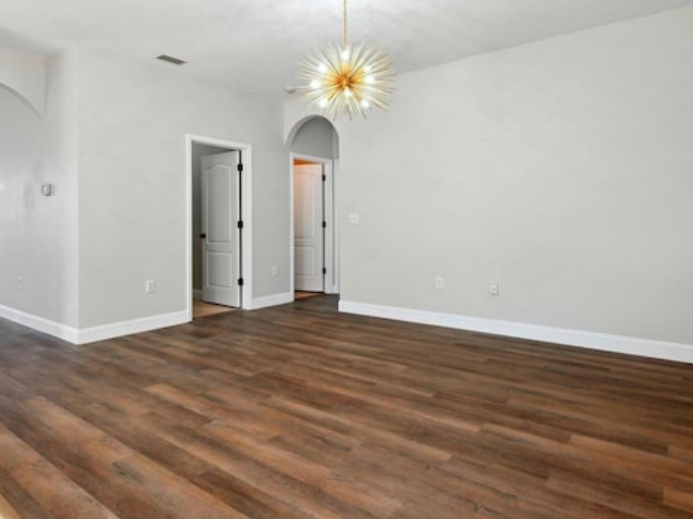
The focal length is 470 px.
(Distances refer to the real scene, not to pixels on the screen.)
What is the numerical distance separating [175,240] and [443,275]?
3.03 meters

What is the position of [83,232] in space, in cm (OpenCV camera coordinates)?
(-254, -27, 451)

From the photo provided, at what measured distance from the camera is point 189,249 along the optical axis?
17.9 feet

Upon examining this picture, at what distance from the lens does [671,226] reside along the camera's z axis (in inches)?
154

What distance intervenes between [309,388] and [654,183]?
3.27m

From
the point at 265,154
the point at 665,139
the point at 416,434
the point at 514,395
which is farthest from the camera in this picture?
the point at 265,154

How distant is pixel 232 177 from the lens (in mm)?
6255

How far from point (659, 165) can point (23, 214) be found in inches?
253

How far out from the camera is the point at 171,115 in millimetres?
5189

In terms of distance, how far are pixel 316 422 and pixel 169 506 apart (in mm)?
986

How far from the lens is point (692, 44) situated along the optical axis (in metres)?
3.72

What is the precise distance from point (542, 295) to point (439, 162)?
5.71 feet

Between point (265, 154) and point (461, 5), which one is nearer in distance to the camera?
point (461, 5)

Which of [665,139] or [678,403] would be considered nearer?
[678,403]

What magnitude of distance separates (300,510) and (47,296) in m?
4.28

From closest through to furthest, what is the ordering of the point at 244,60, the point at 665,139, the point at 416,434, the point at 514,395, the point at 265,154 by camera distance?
the point at 416,434
the point at 514,395
the point at 665,139
the point at 244,60
the point at 265,154

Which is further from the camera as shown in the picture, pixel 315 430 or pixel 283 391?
pixel 283 391

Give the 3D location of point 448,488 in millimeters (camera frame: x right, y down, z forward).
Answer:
(438, 986, 2097)

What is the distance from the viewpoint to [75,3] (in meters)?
3.55

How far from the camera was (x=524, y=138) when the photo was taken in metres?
4.56

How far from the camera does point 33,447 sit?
243 centimetres

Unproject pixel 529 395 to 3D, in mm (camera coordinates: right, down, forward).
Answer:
(1205, 895, 3192)

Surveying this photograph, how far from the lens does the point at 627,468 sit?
2256mm
